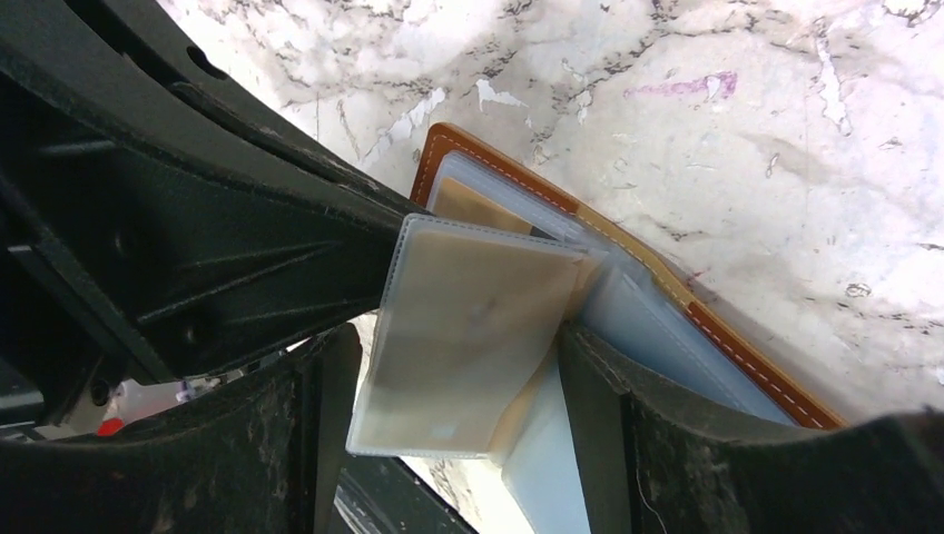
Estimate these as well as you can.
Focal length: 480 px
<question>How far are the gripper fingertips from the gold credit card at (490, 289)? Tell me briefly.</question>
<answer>From the end effector fingertips to the gold credit card at (490, 289) it is 0.028 m.</answer>
